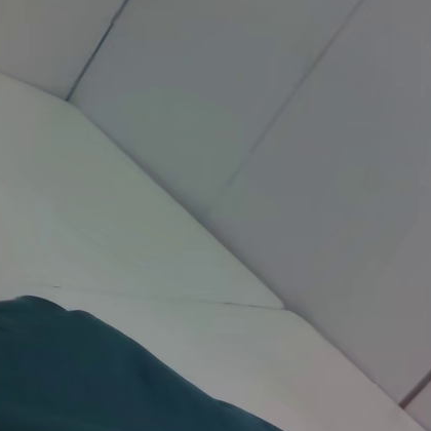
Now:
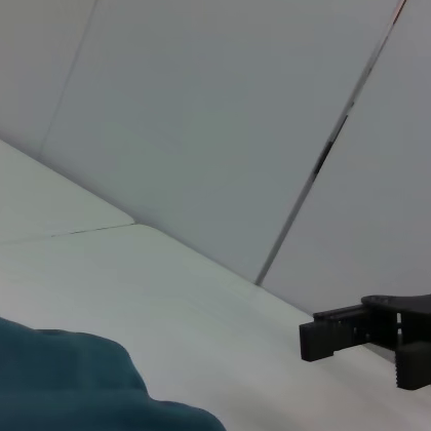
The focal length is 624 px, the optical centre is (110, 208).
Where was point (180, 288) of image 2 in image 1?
[324, 390]
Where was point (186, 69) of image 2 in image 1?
[375, 171]
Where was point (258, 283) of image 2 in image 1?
[403, 406]
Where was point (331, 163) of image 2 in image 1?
out of view
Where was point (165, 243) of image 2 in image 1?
[312, 338]
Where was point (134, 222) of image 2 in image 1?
[284, 307]
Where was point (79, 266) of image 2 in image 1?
[230, 338]
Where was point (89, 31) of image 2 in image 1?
[282, 114]
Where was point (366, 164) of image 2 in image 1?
out of view
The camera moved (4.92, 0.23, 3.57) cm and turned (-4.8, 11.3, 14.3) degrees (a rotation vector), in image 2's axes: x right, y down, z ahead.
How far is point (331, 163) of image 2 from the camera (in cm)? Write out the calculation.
Match in image 1: out of view, so can't triangulate
Depth by eye ≈ 75.4 cm
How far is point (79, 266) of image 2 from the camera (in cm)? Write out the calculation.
Match in image 1: (230, 338)
Lens distortion: small
Corrected for the turn = (230, 338) rotated by (4.8, -11.3, -14.3) degrees = (127, 265)
Disparity in x = 127 - 79 = 48 px
Pixels from centre = 127 - 110 = 17 px
Depth = (focal length × move right - pixels from centre × move ahead) / disparity = (624 × 4.92 - 17 × 3.57) / 48 = (3070.08 - 60.69) / 48 = 3009.39 / 48 = 62.7 cm
